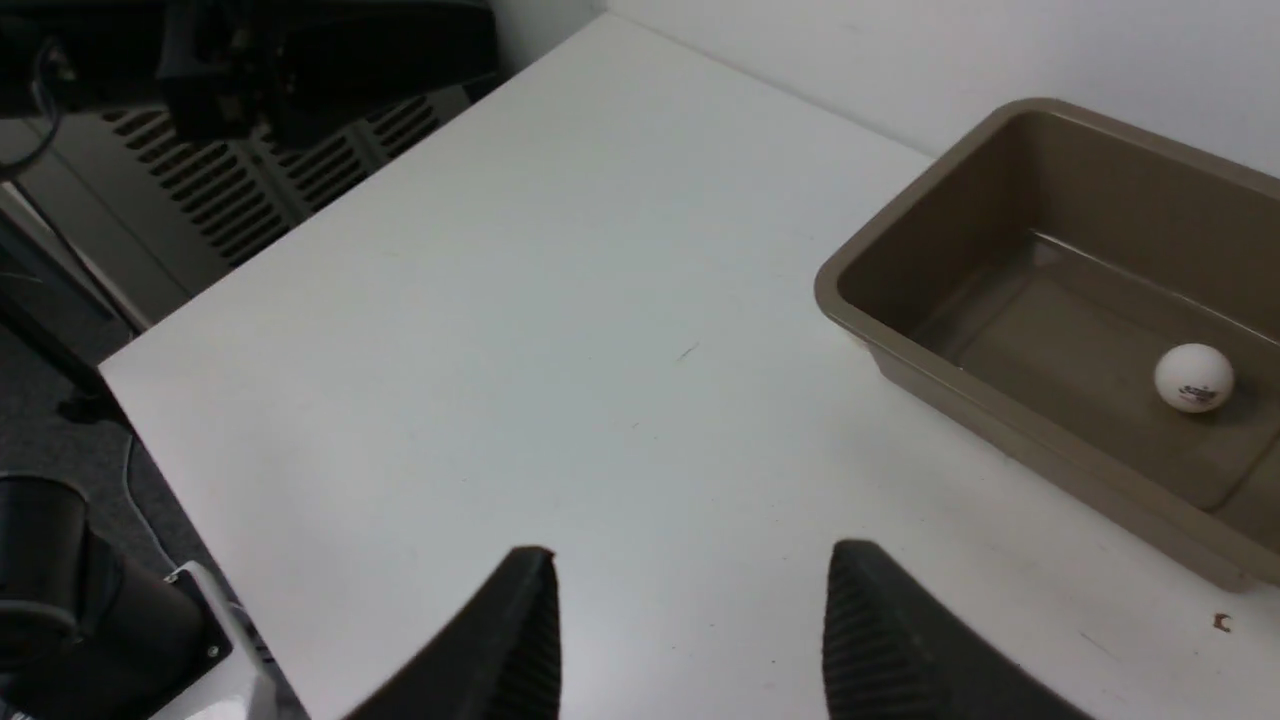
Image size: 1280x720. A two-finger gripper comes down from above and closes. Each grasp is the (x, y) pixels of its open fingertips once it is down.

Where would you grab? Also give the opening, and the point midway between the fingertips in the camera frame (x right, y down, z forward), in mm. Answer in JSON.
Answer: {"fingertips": [[1141, 347], [1239, 443]], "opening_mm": 82, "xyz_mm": [318, 10, 549]}

